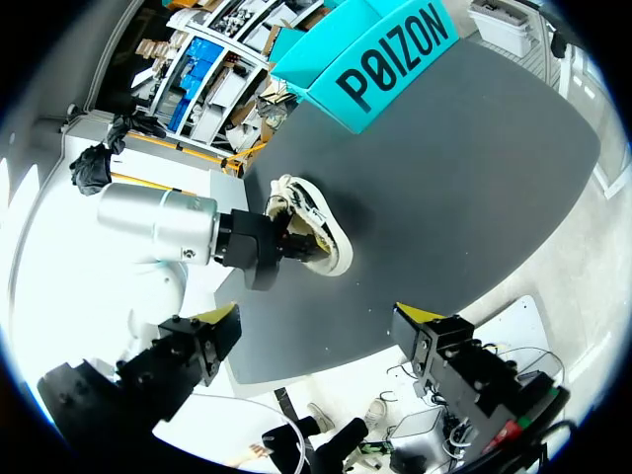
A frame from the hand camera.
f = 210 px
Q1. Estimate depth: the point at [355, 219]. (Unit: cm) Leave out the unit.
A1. 36.8

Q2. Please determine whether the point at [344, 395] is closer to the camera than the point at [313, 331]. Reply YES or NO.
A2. NO.

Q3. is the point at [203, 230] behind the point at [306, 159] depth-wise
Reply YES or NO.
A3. NO.

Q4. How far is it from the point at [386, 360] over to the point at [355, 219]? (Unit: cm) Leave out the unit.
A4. 98.0

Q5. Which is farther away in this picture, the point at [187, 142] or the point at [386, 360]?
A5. point at [187, 142]

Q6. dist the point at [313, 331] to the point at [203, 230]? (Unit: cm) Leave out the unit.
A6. 28.8

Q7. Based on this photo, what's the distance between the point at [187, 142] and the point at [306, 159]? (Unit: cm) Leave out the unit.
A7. 221.6

